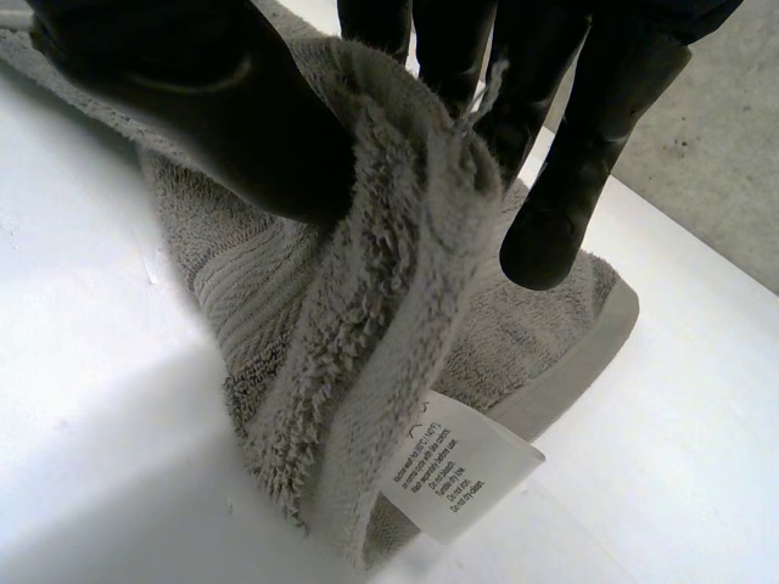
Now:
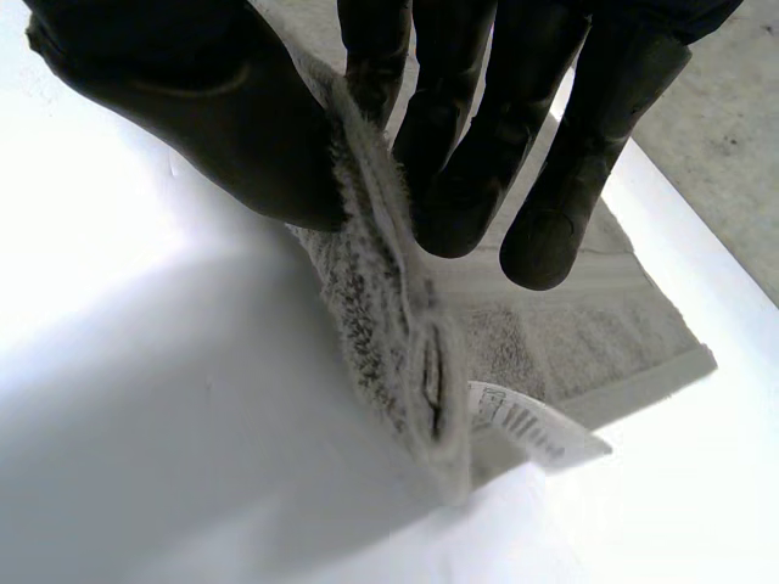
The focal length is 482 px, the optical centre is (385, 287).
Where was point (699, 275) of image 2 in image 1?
[690, 275]
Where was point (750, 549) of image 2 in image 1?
out of view
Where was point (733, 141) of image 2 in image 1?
[684, 143]
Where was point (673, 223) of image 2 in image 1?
[650, 229]
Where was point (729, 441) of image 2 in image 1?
[777, 438]
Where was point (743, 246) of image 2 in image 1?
[720, 238]
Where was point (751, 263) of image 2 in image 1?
[733, 253]
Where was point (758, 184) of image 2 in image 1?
[718, 177]
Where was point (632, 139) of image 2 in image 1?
hidden
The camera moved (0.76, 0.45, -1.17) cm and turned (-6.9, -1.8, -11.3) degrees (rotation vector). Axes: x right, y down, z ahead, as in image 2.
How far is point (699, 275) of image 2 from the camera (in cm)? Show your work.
Match in image 1: (690, 275)
Lens distortion: small
Without the rotation = (690, 275) rotated by (6.9, 1.8, 11.3) degrees = (715, 279)
Shift in x = 715 − 699 = 16 px
Pixels from centre = 715 − 385 = 330 px
Depth = (focal length × move right − pixels from centre × move ahead) ÷ shift = (482 × 0.76 − 330 × (-1.17)) ÷ 16 = (366.32 − (-386.1)) ÷ 16 = 752.42 ÷ 16 = 47.0 cm
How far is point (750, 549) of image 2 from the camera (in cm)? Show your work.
Match in image 1: out of view, so can't triangulate
Estimated depth ≈ 26.3 cm
